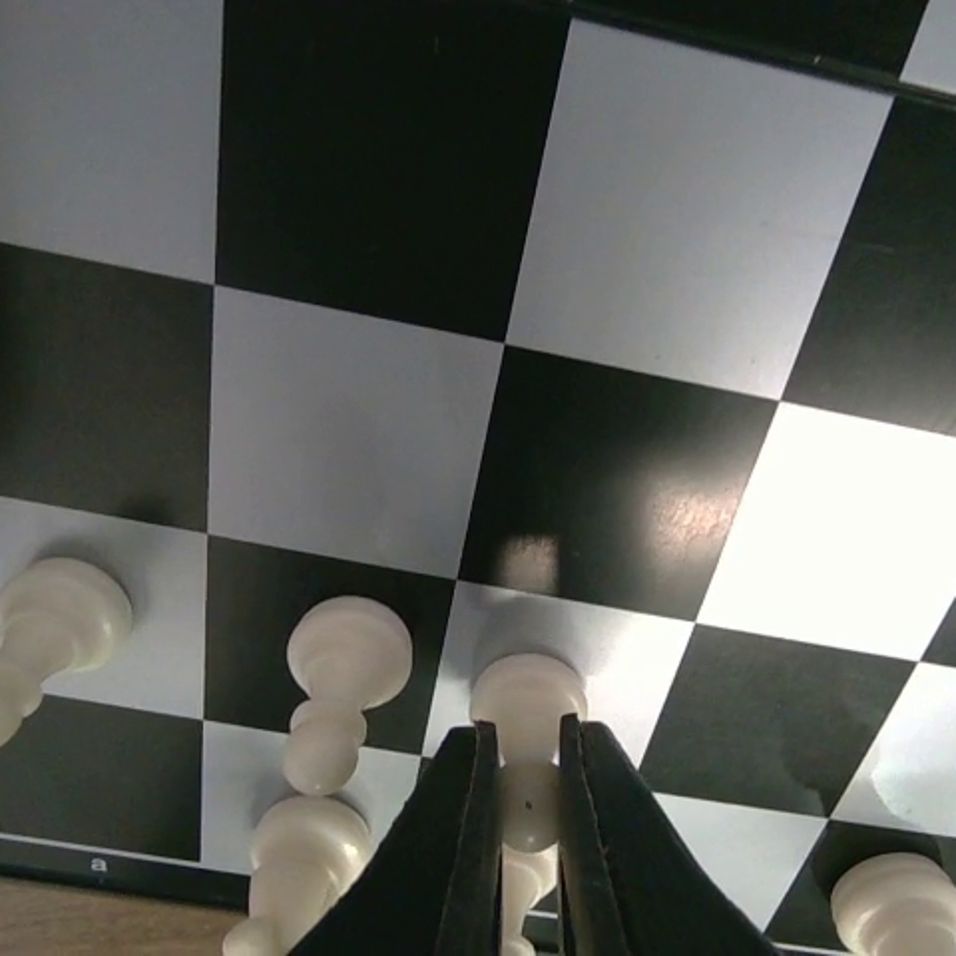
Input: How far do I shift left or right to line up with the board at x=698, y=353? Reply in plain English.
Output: About 0.7in right.
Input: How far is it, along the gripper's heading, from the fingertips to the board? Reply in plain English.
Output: It's 0.5in.
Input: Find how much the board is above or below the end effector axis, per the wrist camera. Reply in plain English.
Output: Offset is 1.9in up.
